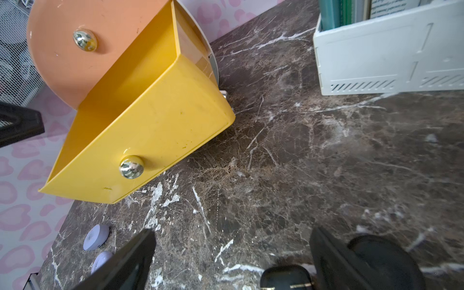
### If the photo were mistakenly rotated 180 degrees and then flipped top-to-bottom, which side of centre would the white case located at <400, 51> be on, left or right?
Left

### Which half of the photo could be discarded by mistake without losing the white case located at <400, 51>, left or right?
Left

